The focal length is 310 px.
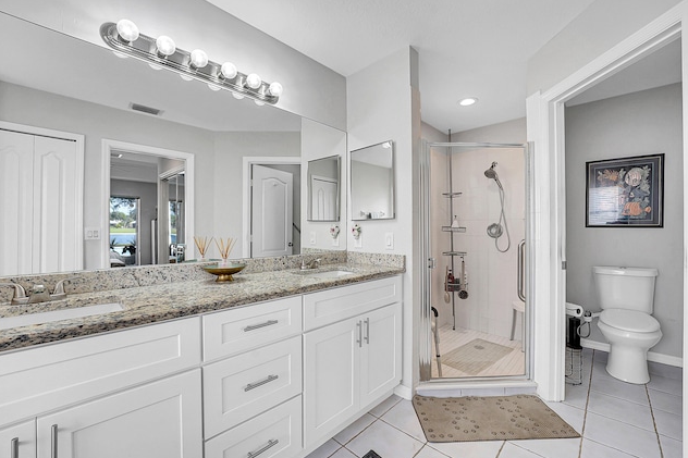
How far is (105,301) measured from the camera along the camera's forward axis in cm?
121

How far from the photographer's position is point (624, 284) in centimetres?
261

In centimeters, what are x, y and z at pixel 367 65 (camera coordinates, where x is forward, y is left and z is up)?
(234, -18, 125)

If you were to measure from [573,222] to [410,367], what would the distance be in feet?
7.31

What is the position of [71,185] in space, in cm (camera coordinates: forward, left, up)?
(130, 116, 19)

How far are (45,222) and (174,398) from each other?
0.91 meters

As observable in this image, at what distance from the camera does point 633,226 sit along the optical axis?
2.69 metres

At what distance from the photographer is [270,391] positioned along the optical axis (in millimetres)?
1337

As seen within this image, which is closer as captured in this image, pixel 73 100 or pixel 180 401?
pixel 180 401

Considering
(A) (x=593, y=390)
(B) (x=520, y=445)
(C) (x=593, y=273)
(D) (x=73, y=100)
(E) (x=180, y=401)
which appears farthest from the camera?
(C) (x=593, y=273)

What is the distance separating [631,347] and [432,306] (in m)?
1.54

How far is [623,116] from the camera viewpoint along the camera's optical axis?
2.75 m

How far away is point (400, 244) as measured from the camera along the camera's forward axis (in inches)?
84.5

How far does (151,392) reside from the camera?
1.01 m

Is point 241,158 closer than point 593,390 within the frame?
Yes

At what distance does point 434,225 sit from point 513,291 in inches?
34.2

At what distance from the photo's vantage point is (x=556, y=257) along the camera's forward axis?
2.05m

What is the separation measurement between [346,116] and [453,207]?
113 centimetres

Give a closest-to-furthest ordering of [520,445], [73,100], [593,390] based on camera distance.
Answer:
[73,100], [520,445], [593,390]

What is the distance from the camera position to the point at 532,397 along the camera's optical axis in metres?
2.14

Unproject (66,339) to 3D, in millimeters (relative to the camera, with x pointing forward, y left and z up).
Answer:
(861, 779, -313)

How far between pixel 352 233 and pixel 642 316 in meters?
2.40

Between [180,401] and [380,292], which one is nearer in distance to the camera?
[180,401]
